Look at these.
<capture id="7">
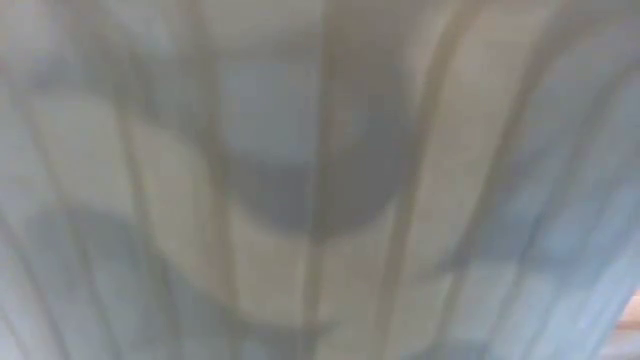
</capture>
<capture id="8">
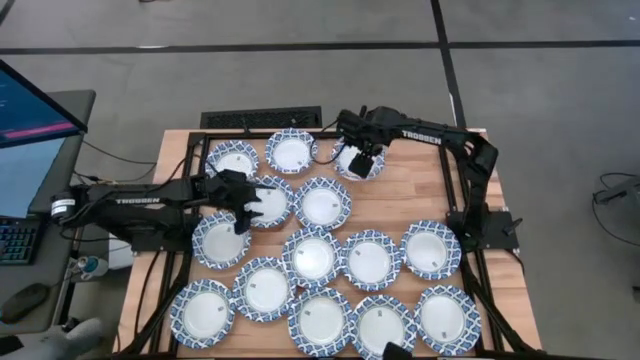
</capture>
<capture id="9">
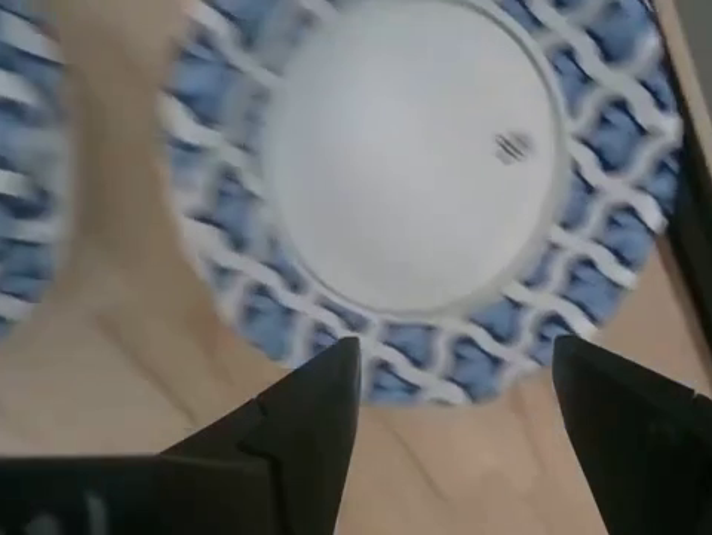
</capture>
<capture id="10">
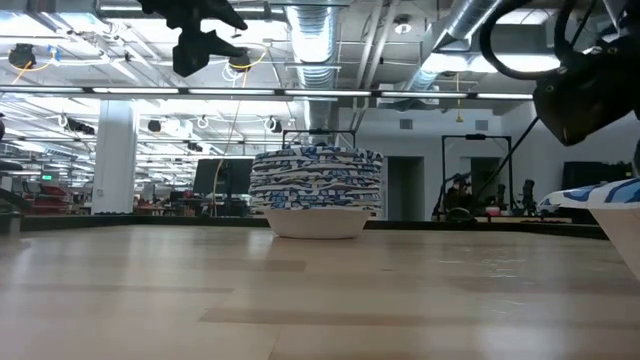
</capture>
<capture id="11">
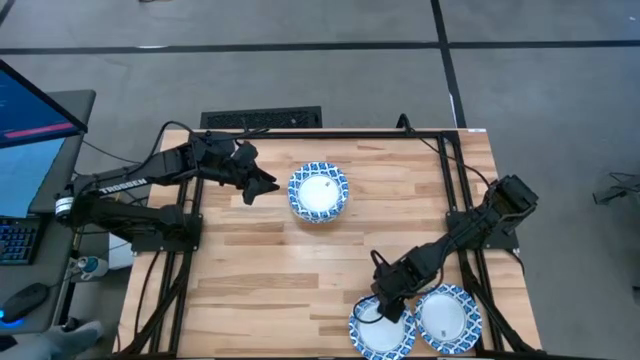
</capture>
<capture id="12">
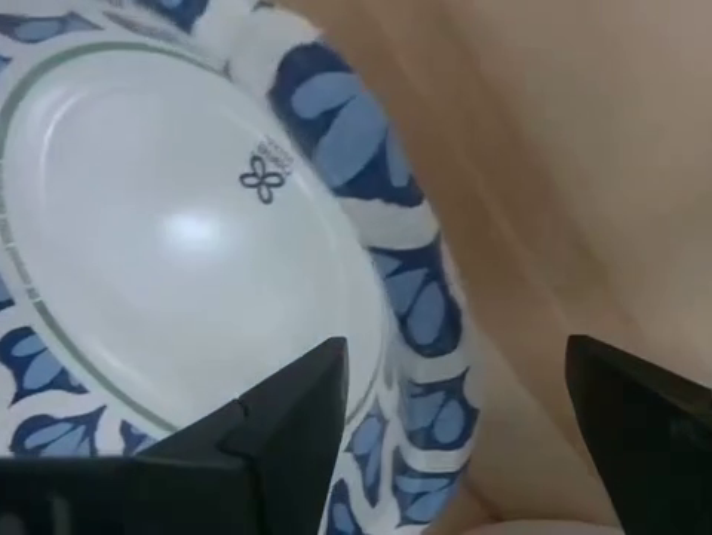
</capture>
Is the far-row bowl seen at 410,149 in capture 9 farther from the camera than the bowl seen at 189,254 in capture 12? Yes
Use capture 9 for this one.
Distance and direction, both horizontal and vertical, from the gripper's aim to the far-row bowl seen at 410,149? 0.011 m to the left / 0.032 m up
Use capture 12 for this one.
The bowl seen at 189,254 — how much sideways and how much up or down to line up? 0.076 m to the left / 0.010 m up
